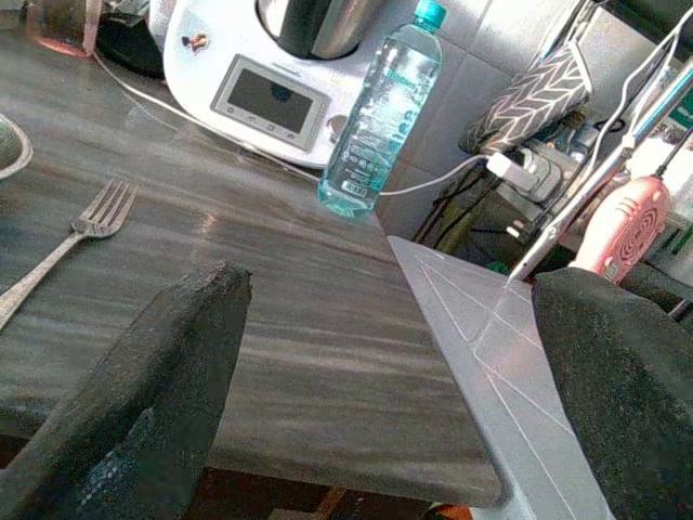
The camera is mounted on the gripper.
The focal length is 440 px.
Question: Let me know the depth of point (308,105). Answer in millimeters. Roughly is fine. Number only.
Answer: 541

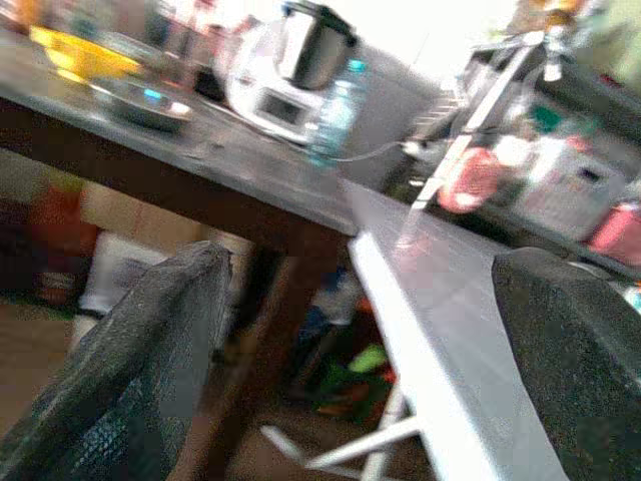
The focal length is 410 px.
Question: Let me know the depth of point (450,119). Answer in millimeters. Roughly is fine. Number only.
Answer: 1046

